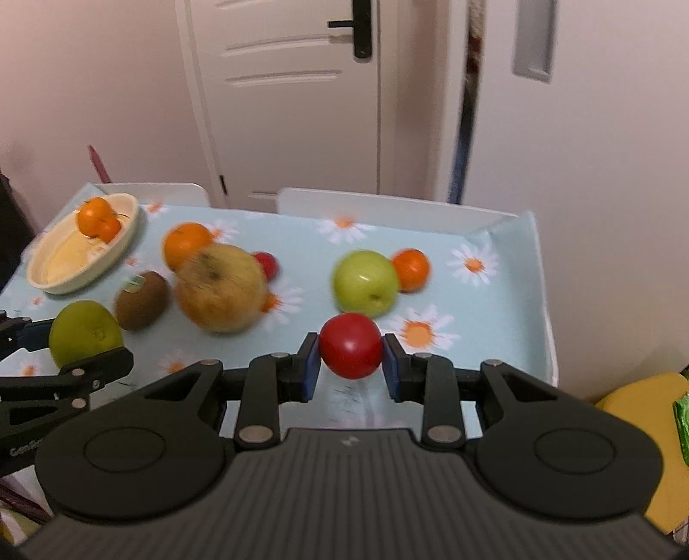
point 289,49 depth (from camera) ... 987 mm
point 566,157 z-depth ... 308 mm
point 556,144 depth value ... 302 mm
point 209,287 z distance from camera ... 223 mm
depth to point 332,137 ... 1206 mm
